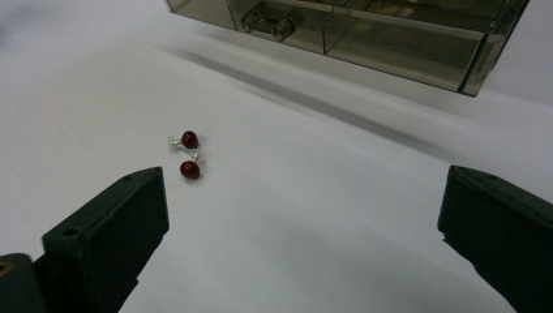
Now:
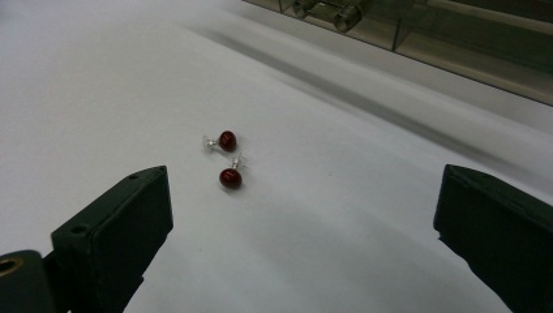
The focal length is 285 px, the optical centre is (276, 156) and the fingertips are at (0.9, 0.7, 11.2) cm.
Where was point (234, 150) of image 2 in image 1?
[195, 147]
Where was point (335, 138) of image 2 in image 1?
[284, 133]
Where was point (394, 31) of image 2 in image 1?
[321, 37]
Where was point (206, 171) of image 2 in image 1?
[171, 166]
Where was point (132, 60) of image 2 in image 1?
[113, 79]
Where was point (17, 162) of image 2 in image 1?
[7, 169]
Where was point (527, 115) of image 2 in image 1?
[454, 105]
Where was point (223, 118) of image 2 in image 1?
[188, 121]
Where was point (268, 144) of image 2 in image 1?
[225, 140]
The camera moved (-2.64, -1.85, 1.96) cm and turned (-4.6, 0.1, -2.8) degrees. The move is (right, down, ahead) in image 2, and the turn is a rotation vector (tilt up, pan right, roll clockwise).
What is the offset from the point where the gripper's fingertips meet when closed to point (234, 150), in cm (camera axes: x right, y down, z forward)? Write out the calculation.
Match in image 1: (195, 147)
Lens distortion: small
With the camera's turn undone = (195, 147) rotated by (4.6, -0.1, 2.8) degrees = (195, 120)
Shift in x = 195 - 234 = -39 px
Pixels from centre = 195 - 276 = -81 px
Depth = (focal length × move right - pixels from centre × move ahead) / shift = (285 × (-2.64) - (-81) × 1.96) / (-39) = (-752.4 - (-158.76)) / (-39) = -593.64 / (-39) = 15.2 cm
Right of the camera = (x - centre x) × depth / focal length = (234 - 276) × 15.2 / 285 = -2.2 cm
Down from the camera = (y - centre y) × depth / focal length = (150 - 156) × 15.2 / 285 = -0.3 cm
From the fingertips = (right, down, depth) - fingertips = (-2.2, -0.3, 15.2) - (0.9, 0.7, 11.2) = (-3.1, -1.0, 4.0) cm
Between the fingers? no
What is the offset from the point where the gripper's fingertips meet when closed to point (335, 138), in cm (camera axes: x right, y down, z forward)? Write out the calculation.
Match in image 1: (284, 133)
Lens distortion: small
With the camera's turn undone = (284, 133) rotated by (4.6, -0.1, 2.8) degrees = (285, 110)
Shift in x = 285 - 335 = -50 px
Pixels from centre = 285 - 276 = 9 px
Depth = (focal length × move right - pixels from centre × move ahead) / shift = (285 × (-2.64) - 9 × 1.96) / (-50) = (-752.4 - 17.64) / (-50) = -770.04 / (-50) = 15.4 cm
Right of the camera = (x - centre x) × depth / focal length = (335 - 276) × 15.4 / 285 = 3.2 cm
Down from the camera = (y - centre y) × depth / focal length = (138 - 156) × 15.4 / 285 = -1.0 cm
From the fingertips = (right, down, depth) - fingertips = (3.2, -1.0, 15.4) - (0.9, 0.7, 11.2) = (2.3, -1.7, 4.2) cm
Between the fingers? no
